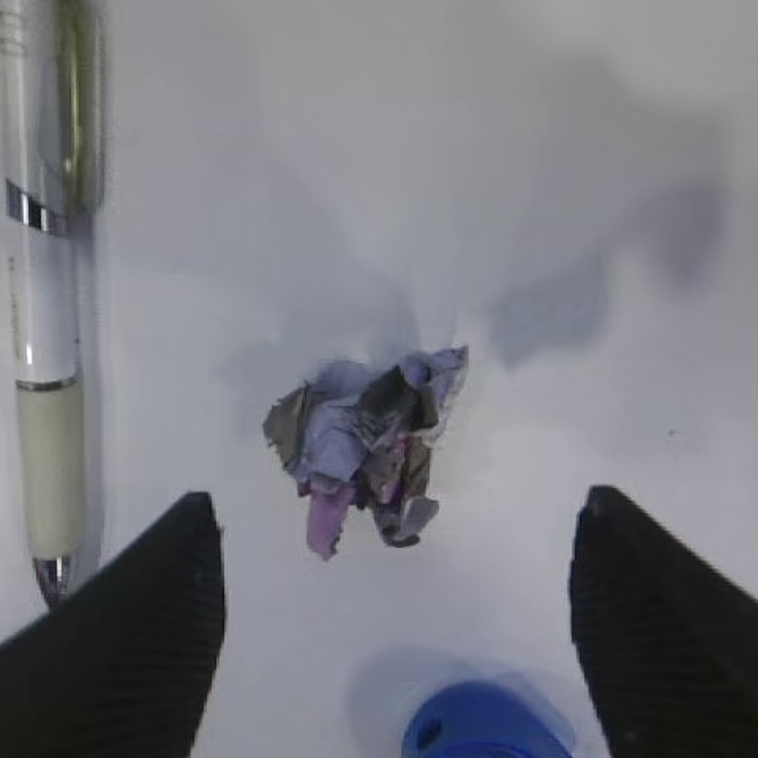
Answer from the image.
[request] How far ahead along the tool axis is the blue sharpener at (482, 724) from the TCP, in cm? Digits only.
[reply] 2.4
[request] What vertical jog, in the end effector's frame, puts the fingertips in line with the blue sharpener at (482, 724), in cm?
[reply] 7.6 down
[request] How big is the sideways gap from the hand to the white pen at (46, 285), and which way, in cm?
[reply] 6.9 to the left
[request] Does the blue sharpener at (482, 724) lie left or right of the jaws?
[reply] right
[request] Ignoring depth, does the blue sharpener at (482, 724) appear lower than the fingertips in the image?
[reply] yes
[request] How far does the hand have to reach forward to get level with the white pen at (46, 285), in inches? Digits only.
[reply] 2.0
